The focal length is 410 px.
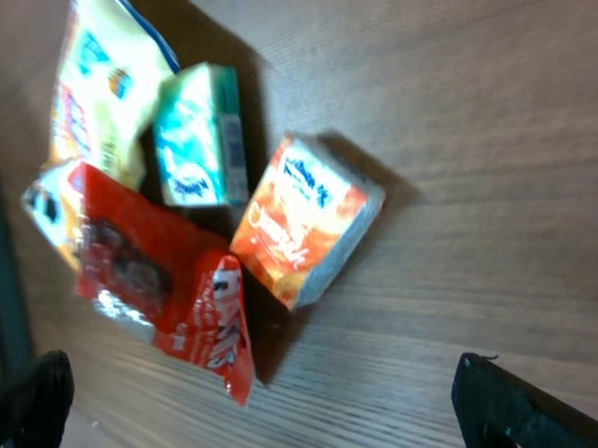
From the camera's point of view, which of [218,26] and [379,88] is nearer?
[379,88]

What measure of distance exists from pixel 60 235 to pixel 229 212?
0.152 m

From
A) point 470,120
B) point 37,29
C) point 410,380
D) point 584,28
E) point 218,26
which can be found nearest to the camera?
point 584,28

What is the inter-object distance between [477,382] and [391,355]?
123mm

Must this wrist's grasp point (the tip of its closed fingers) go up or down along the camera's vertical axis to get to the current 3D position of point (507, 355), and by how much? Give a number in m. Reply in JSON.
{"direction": "down", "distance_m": 0.021}

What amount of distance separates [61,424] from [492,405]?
0.303 feet

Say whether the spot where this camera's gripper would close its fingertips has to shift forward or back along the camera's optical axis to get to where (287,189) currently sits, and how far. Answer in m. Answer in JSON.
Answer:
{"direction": "forward", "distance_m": 0.094}

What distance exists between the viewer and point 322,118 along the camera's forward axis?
20.3 centimetres

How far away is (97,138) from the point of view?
24.3cm

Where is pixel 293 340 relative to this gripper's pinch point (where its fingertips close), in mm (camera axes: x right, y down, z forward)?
(5, 34, 146)

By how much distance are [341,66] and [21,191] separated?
0.397 metres

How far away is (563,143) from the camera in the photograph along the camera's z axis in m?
0.153

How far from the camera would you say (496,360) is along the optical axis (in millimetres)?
180

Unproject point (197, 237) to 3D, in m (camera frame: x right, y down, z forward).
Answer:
(-0.063, 0.008, 0.246)

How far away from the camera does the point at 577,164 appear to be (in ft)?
0.499

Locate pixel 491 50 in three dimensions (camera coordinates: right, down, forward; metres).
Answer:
(0.073, -0.066, 0.159)

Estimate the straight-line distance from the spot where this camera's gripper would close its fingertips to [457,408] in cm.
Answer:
4.7

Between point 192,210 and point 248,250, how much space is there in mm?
77

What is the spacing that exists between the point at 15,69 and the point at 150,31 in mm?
261

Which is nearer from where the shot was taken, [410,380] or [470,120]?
[470,120]

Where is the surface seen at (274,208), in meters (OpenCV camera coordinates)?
(-0.012, -0.007, 0.193)

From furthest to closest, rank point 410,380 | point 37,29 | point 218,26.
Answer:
1. point 37,29
2. point 218,26
3. point 410,380

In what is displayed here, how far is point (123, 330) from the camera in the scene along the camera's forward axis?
349 mm

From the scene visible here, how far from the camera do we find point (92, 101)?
23.1 centimetres

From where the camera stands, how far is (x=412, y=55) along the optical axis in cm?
17.5

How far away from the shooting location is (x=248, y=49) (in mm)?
219
